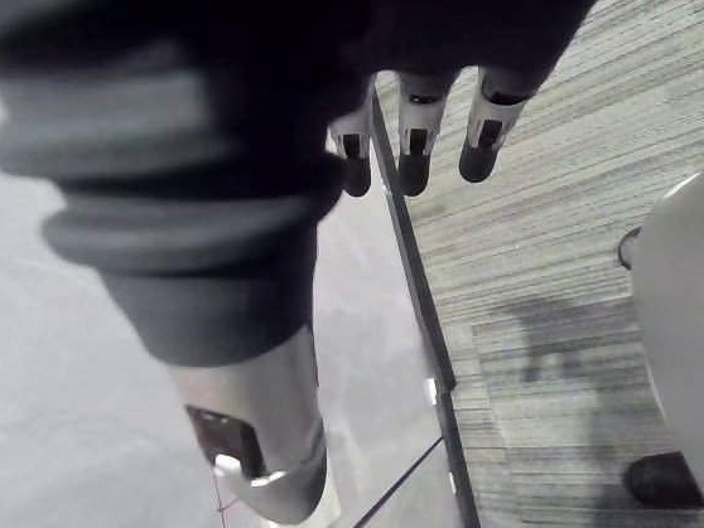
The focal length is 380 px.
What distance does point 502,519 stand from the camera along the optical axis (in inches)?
24.53

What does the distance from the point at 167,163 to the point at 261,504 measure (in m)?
0.071

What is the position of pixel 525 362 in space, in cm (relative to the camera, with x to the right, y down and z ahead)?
(28.2, 15.9, 60.4)

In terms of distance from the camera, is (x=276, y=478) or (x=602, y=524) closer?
(x=276, y=478)

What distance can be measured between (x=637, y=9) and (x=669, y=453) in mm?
619

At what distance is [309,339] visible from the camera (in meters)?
0.071

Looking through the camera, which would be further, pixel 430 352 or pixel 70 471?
pixel 430 352

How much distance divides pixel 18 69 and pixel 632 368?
0.669m

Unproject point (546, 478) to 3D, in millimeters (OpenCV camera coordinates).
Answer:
(311, 342, 583)

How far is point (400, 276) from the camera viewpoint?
66.1 centimetres

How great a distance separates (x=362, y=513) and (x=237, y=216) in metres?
0.456

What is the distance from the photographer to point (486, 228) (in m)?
0.641

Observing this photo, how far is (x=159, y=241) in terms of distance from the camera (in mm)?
49

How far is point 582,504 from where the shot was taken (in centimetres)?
55.6

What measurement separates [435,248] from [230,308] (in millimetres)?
659

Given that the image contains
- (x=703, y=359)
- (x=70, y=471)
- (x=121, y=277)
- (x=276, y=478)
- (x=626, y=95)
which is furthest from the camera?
(x=626, y=95)

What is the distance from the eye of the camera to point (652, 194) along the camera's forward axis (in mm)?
513

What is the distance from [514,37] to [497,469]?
2.348ft

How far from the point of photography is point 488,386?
25.05 inches

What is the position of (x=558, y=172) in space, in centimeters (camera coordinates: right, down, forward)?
(31.6, -14.1, 58.0)

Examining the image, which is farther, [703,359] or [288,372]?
[703,359]

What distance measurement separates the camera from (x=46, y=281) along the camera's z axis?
0.234 metres

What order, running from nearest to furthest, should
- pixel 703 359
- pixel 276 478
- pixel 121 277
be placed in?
pixel 121 277
pixel 276 478
pixel 703 359
